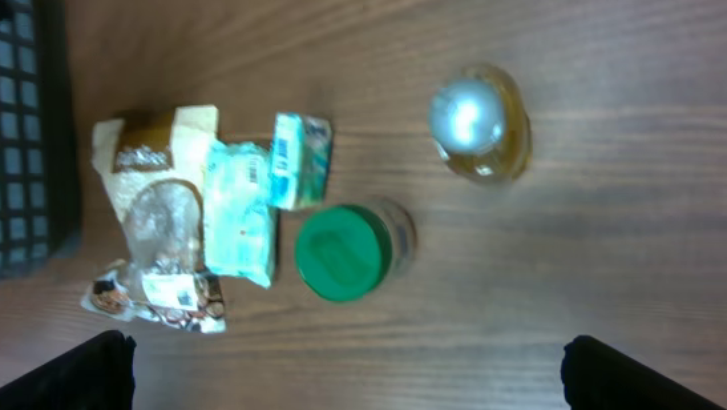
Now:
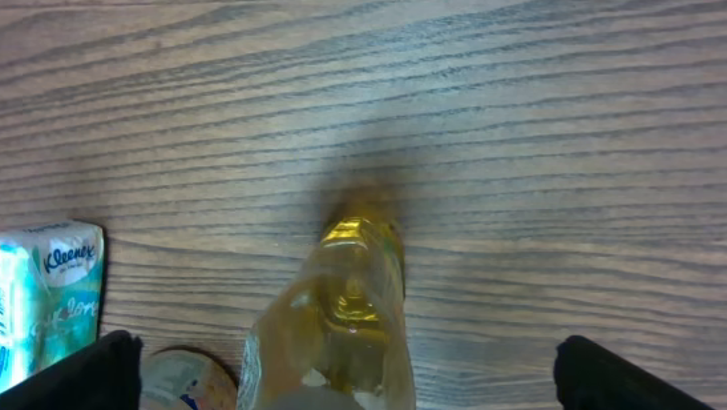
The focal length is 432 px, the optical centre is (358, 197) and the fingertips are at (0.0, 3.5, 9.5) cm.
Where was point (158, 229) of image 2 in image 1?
[364, 122]
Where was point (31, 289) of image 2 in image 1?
[300, 142]
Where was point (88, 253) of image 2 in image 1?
[324, 134]
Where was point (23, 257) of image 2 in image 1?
[298, 120]
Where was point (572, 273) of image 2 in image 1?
[668, 131]
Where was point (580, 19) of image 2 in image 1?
out of view
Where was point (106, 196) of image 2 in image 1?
[333, 103]
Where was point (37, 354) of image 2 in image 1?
[300, 187]
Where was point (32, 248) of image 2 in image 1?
[302, 117]
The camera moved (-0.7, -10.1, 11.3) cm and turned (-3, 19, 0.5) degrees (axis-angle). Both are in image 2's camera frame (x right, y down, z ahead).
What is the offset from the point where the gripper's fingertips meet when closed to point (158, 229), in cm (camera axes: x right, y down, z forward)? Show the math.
Match in image 1: (364, 122)
Lens distortion: small
Corrected for the turn = (364, 122) rotated by (3, -19, -0.5) degrees = (214, 94)
Disparity in y = 94 - 229 = -135 px
Pixels from centre = 94 - 197 = -103 px
Depth = (focal length × move down - pixels from centre × move ahead) / disparity = (432 × (-10.1) - (-103) × 11.3) / (-135) = (-4363.2 - (-1163.9)) / (-135) = -3199.3 / (-135) = 23.7 cm
Right of the camera = (x - centre x) × depth / focal length = (158 - 358) × 23.7 / 432 = -11.0 cm
Down from the camera = (y - centre y) × depth / focal length = (229 - 197) × 23.7 / 432 = 1.8 cm
Offset = (right, down, depth) - fingertips = (-11.0, 1.8, 23.7) - (0.0, 3.5, 9.5) = (-11.0, -1.7, 14.2) cm
Would the fingertips close on that exact spot? no
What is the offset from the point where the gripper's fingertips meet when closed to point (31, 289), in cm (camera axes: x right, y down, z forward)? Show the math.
Match in image 1: (300, 142)
Lens distortion: small
Corrected for the turn = (300, 142) rotated by (3, -19, -0.5) degrees = (139, 113)
Disparity in y = 113 - 289 = -176 px
Pixels from centre = 113 - 197 = -84 px
Depth = (focal length × move down - pixels from centre × move ahead) / disparity = (432 × (-10.1) - (-84) × 11.3) / (-176) = (-4363.2 - (-949.2)) / (-176) = -3414 / (-176) = 19.4 cm
Right of the camera ≈ -14.9 cm
Down from the camera ≈ 4.2 cm
Offset = (right, down, depth) - fingertips = (-14.9, 4.2, 19.4) - (0.0, 3.5, 9.5) = (-14.9, 0.7, 9.9) cm
Would the fingertips close on that exact spot? no
